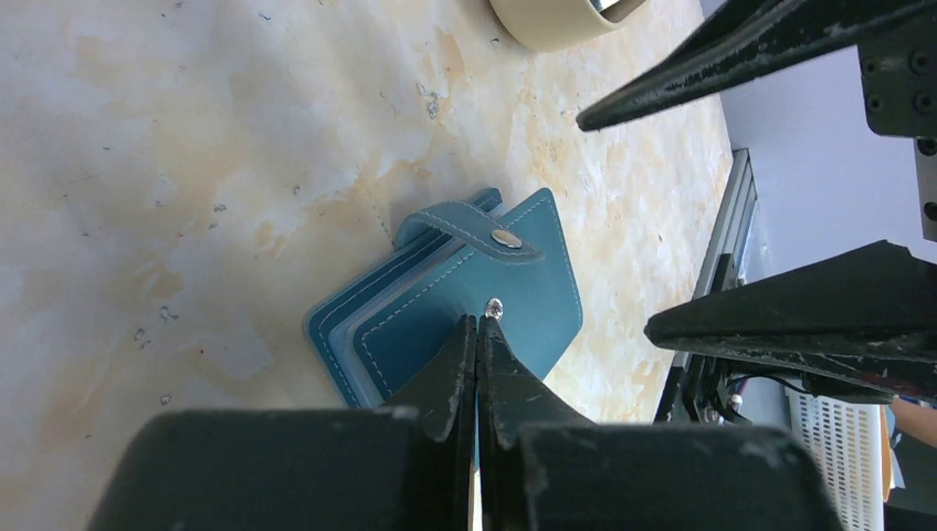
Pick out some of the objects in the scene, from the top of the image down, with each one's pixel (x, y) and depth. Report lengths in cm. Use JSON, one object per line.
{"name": "blue leather wallet", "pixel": [451, 259], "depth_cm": 14.8}
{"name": "white plastic basket", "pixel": [844, 439], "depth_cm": 69.2}

